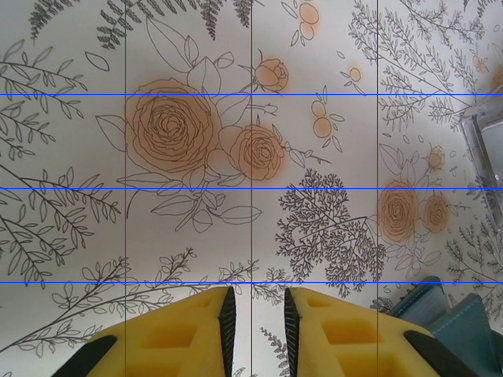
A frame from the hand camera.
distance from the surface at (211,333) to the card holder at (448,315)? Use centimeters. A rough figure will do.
~16 centimeters.
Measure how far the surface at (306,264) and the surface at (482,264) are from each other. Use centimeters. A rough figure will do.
~18 centimeters.
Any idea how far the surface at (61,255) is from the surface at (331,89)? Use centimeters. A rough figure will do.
~15 centimeters.
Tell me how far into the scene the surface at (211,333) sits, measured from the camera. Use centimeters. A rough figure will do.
~7 centimeters.
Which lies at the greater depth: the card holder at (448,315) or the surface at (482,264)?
The surface at (482,264).
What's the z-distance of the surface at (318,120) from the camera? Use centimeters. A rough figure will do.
~16 centimeters.
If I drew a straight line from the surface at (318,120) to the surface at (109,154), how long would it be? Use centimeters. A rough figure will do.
~10 centimeters.
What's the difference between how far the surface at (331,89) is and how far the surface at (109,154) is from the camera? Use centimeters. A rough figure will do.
~5 centimeters.
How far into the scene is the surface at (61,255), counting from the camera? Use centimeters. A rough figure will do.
~11 centimeters.
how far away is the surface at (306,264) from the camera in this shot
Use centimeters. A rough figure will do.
~16 centimeters.
